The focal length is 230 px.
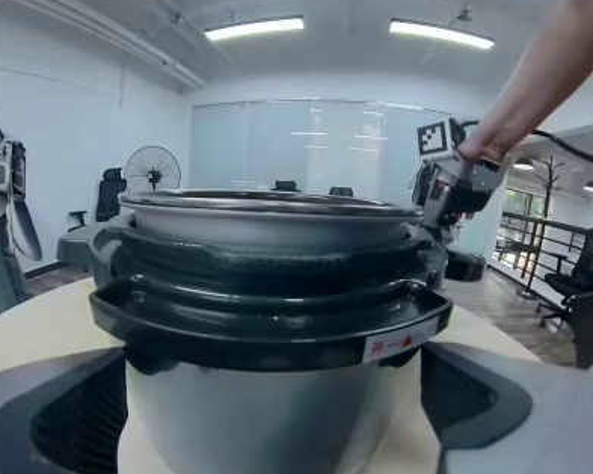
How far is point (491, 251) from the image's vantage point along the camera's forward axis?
3.218 m

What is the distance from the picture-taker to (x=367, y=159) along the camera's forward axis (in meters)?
3.439

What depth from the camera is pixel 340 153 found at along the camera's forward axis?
3.489 m

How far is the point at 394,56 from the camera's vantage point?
2.958 metres

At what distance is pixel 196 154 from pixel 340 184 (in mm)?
2632

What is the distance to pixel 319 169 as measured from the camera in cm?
359.5

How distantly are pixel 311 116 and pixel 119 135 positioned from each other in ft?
9.483

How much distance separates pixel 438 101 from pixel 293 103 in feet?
7.701

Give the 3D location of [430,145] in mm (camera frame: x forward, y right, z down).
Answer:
(330, 219, -149)

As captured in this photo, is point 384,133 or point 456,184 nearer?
point 456,184

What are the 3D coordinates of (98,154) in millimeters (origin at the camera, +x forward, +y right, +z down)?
(2274, -2546, -1090)

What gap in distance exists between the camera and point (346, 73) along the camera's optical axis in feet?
10.411

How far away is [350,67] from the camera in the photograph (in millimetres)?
3131

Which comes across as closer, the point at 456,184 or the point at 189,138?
the point at 456,184

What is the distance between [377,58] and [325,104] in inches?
46.59

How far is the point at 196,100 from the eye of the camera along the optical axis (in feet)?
11.922

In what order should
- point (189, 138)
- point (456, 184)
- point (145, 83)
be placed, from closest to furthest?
point (456, 184)
point (145, 83)
point (189, 138)

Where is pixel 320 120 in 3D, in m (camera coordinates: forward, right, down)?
(3.418, 0.396, -1.878)

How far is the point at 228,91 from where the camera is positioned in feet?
11.552

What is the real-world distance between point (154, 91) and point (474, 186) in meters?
4.347

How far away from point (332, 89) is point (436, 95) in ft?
5.536

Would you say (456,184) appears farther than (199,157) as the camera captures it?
No

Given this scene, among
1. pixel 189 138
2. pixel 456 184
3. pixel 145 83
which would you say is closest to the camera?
pixel 456 184
